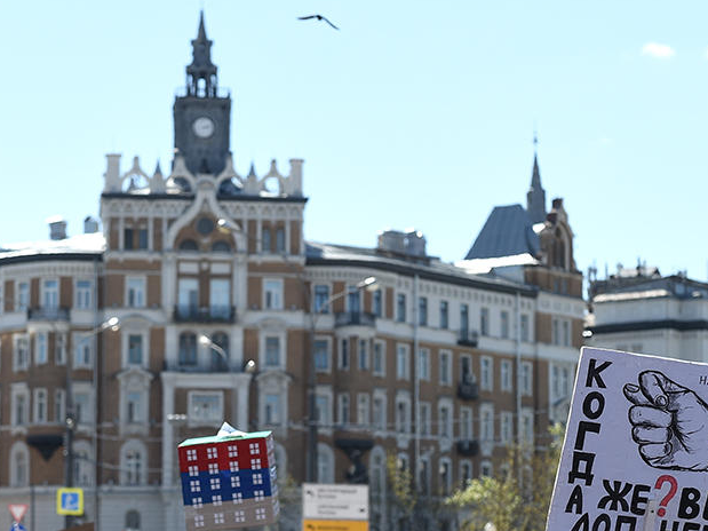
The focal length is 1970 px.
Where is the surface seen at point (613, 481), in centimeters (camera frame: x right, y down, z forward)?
(129, 107, 976)

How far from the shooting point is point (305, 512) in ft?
114

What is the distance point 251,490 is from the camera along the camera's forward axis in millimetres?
14098

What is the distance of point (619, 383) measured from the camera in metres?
9.84

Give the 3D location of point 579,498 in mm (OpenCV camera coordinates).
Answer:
(1112, 1149, 9713)

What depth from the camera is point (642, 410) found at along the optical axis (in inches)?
386

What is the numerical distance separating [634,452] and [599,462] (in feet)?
0.61

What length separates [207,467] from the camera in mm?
14073

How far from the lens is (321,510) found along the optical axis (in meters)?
34.0

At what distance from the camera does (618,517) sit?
9.75 m

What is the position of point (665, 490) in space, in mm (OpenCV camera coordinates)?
(1551, 1121, 9826)

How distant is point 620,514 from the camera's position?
975 cm

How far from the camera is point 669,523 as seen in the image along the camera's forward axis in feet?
32.3

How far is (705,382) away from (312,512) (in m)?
24.7
